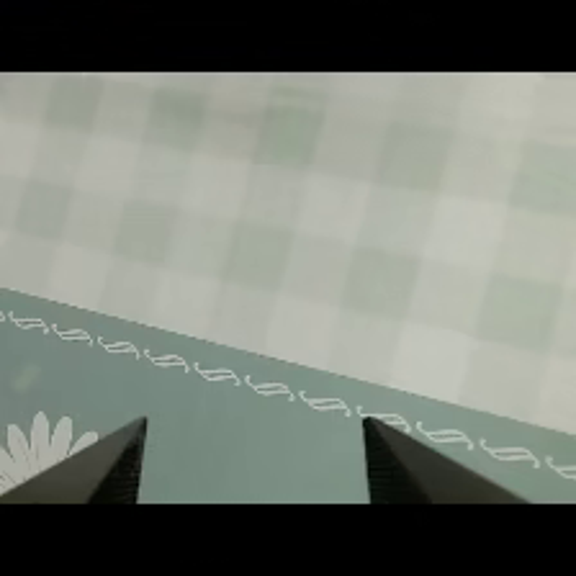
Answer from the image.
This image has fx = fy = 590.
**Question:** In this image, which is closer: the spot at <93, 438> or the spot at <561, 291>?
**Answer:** The spot at <561, 291>

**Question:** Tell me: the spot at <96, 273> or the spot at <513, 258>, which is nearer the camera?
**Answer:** The spot at <513, 258>

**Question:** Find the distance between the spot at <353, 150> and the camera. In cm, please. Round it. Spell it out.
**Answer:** Thirty-six centimetres

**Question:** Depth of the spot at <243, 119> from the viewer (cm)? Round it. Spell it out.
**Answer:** Thirty-eight centimetres

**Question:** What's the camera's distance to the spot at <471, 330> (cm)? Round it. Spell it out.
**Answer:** Thirty-three centimetres

